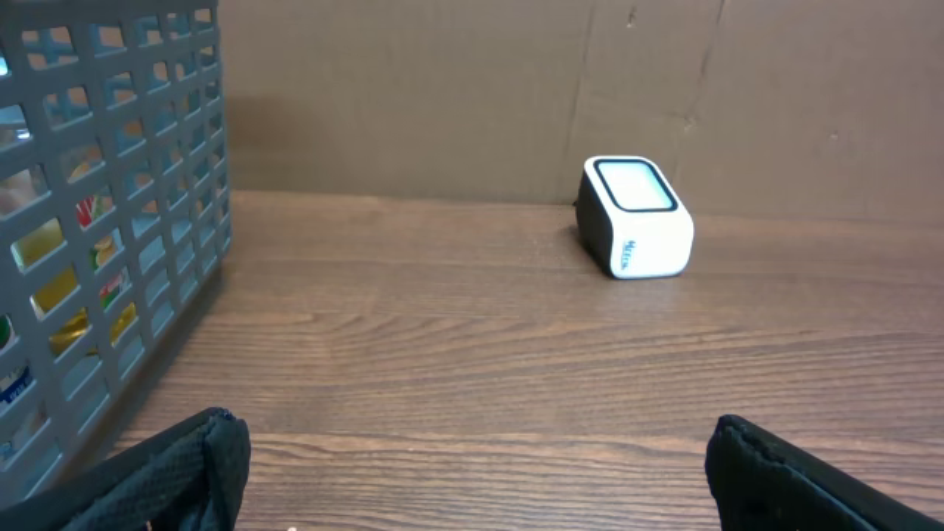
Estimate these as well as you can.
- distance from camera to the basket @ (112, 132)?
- It's roughly 22.0 centimeters from the lens.
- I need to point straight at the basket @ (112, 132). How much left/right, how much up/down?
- Correction is 16.7 centimeters left and 3.1 centimeters up.
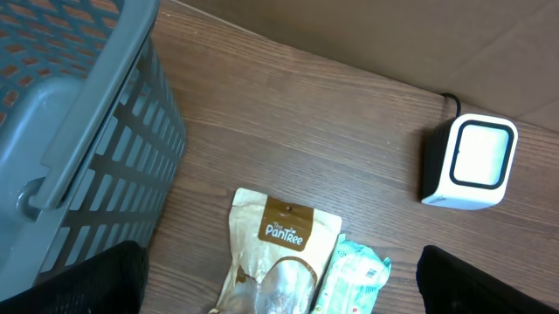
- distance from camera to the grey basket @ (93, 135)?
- It's roughly 15.0 centimeters from the lens.
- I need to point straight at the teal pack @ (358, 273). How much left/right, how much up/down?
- Correction is 10.3 centimeters right and 22.9 centimeters down.
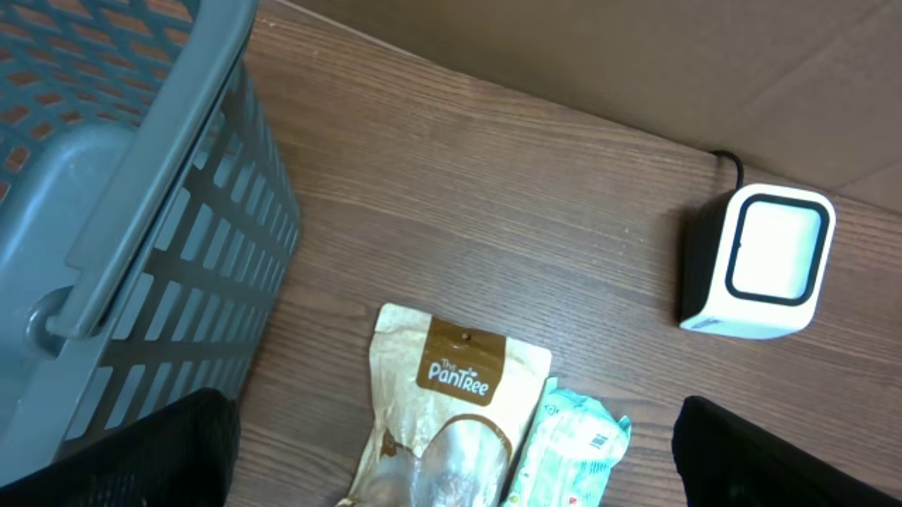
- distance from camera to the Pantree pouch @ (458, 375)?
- It's roughly 36.8 centimeters from the lens.
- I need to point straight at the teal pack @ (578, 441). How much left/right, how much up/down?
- Correction is 10.3 centimeters right and 22.9 centimeters down.
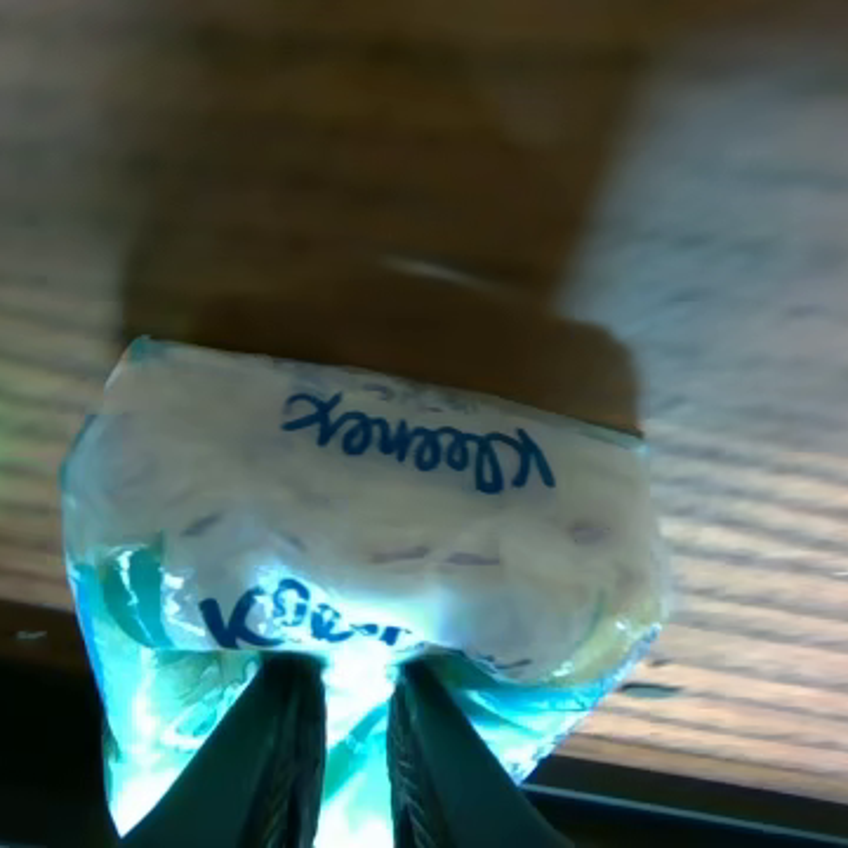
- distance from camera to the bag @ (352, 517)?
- It's roughly 7.1 centimeters from the lens.
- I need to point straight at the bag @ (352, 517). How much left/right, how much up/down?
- Correction is 0.1 centimeters right and 3.3 centimeters up.
